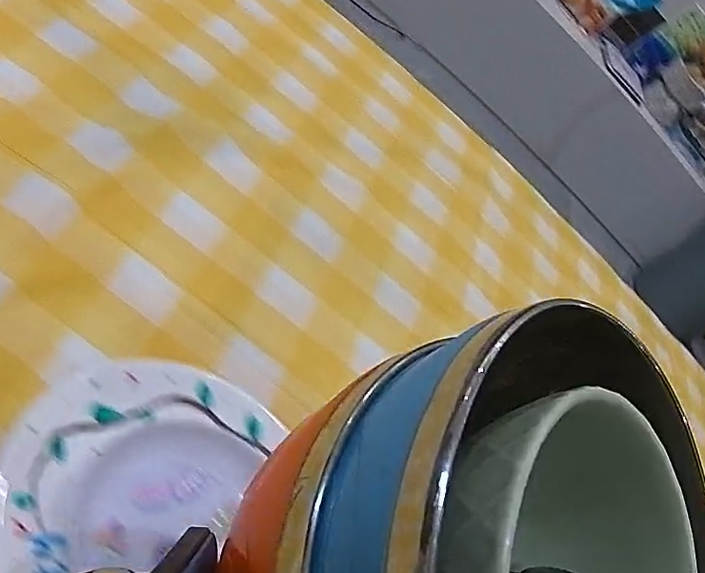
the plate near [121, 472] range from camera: 23.1 centimeters.
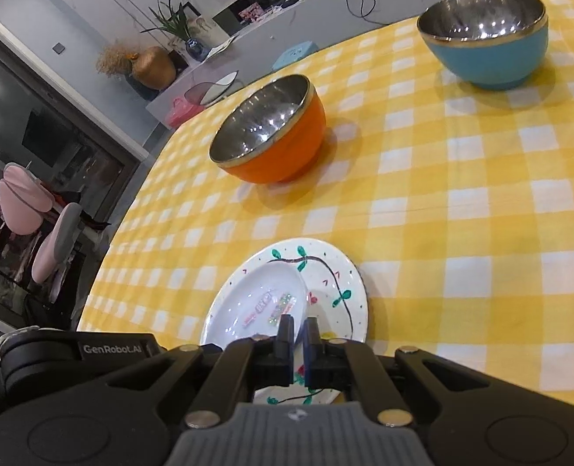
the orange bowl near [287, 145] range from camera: 27.0 centimeters.
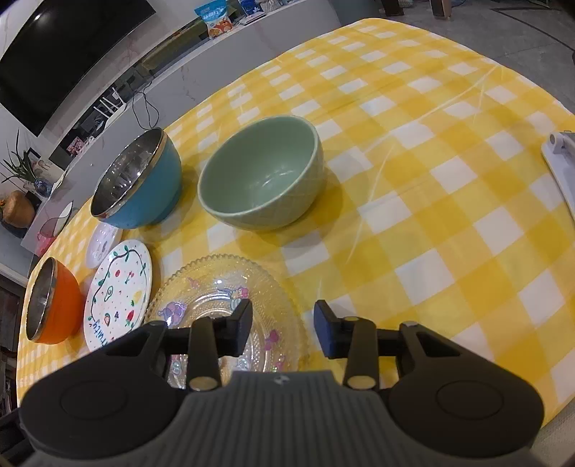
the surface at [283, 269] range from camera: 19.0 centimeters.
